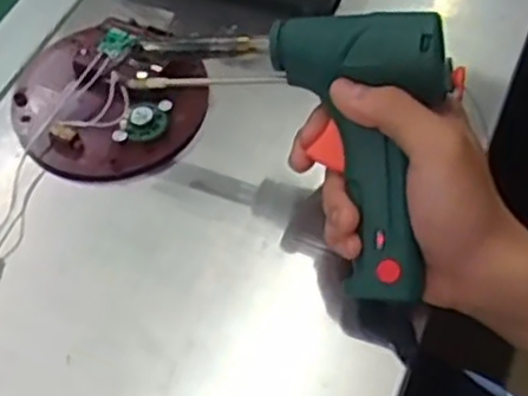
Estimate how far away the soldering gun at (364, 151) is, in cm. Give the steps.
Opposite edges: (321, 17), (417, 303)
Actual span ≈ 15.6 cm
Apparent span = sqrt((417 - 321)^2 + (303 - 17)^2) = 302 px
Focal length ≈ 780 px
Distance = focal length * actual span / apparent span = 780 * 15.6 / 302 = 40.3 cm
